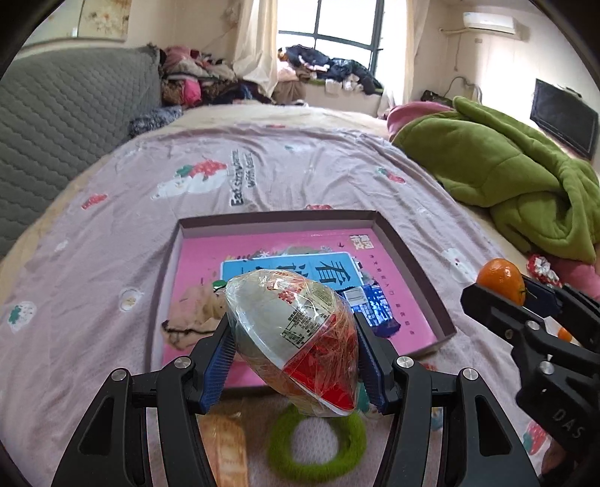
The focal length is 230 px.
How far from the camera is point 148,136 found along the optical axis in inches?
27.85

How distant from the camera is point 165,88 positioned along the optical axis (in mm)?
1105

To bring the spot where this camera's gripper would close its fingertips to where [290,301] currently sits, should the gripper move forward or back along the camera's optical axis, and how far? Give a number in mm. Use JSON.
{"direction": "back", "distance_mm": 46}

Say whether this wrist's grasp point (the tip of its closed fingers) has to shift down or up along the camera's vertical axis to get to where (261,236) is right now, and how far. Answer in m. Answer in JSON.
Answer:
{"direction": "up", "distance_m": 0.063}

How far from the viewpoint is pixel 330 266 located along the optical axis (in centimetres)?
28.8

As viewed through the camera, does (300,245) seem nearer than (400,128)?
Yes

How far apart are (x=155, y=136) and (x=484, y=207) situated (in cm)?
109.7

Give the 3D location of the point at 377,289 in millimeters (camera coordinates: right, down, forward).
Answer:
(85, 34, 231)

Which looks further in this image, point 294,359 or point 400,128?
point 400,128

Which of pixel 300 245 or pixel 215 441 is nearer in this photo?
pixel 215 441

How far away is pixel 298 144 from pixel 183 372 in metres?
0.656

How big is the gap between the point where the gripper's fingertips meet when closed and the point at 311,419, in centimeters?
10.1

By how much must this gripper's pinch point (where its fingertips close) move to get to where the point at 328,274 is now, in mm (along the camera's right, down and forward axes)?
(39, -13, 148)

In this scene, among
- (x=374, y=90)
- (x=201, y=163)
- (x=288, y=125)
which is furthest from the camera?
(x=374, y=90)

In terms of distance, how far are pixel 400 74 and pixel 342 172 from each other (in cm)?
261.0

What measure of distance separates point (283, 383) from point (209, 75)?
78.33 inches

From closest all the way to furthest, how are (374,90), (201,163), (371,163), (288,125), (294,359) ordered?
1. (294,359)
2. (201,163)
3. (371,163)
4. (288,125)
5. (374,90)

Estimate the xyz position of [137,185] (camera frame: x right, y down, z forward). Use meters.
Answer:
(-0.343, -0.153, 0.397)

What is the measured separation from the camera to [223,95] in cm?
136.8

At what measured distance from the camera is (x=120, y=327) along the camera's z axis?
18.8cm

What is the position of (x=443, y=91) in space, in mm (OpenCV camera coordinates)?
(1970, -2223, 2031)

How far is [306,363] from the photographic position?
0.252ft

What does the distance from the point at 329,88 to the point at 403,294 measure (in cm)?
272.1

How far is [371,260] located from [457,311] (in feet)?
0.468

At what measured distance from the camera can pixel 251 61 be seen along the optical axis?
158.2 cm

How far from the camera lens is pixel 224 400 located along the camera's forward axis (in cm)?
15.3

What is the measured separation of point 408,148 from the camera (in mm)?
636
